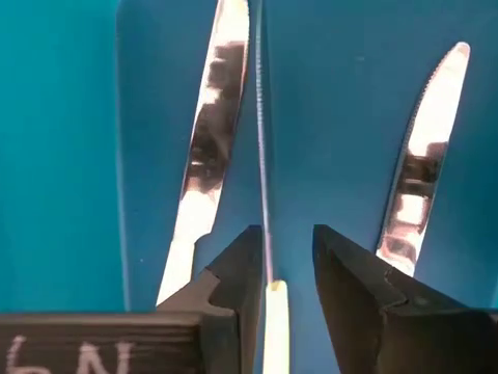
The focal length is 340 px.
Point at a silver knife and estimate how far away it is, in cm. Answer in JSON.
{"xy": [432, 125], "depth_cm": 12.9}
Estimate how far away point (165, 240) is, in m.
0.158
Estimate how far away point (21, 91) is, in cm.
10.2
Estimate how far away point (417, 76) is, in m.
0.125
